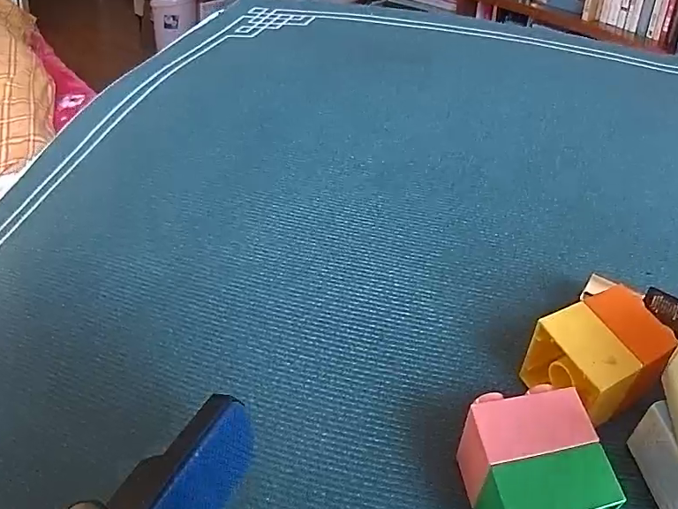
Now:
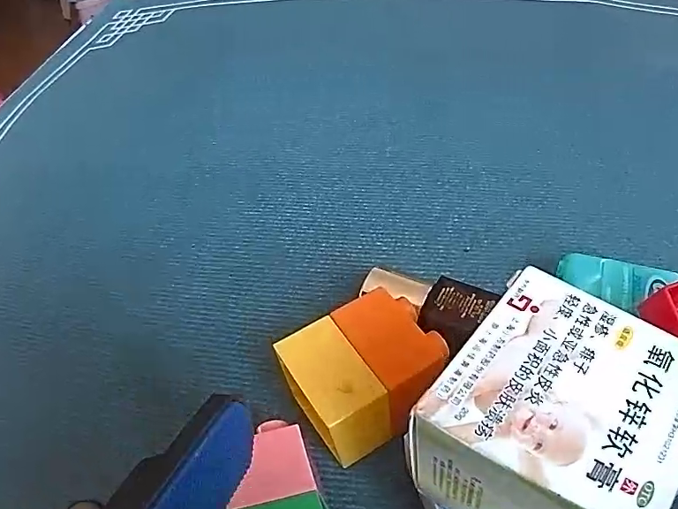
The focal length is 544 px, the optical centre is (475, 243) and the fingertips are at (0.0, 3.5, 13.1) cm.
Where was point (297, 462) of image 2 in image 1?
[578, 418]
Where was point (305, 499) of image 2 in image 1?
[591, 449]
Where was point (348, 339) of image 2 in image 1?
[603, 322]
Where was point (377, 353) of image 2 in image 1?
[630, 335]
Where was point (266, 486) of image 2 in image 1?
[550, 438]
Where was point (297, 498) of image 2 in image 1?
[584, 448]
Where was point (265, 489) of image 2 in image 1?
[550, 440]
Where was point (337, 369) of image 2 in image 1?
[601, 345]
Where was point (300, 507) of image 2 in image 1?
[588, 456]
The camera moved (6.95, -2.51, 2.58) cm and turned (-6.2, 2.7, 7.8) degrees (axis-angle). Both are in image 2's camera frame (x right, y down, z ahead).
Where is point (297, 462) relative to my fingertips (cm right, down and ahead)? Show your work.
Match in image 1: (578, 418)
Lens distortion: too large to triangulate
Depth ≈ 12.0 cm
Right of the camera ≈ -4.3 cm
Down from the camera ≈ 5.3 cm
From the fingertips = (right, down, depth) - fingertips = (-4.3, 5.3, 12.0) - (0.0, 3.5, 13.1) = (-4.3, 1.8, -1.1) cm
Between the fingers? maybe
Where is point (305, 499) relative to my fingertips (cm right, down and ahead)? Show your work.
Match in image 1: (591, 449)
Lens distortion: too large to triangulate
Depth ≈ 11.3 cm
Right of the camera ≈ -4.0 cm
Down from the camera ≈ 6.0 cm
From the fingertips = (right, down, depth) - fingertips = (-4.0, 6.0, 11.3) - (0.0, 3.5, 13.1) = (-4.0, 2.5, -1.8) cm
Between the fingers? no
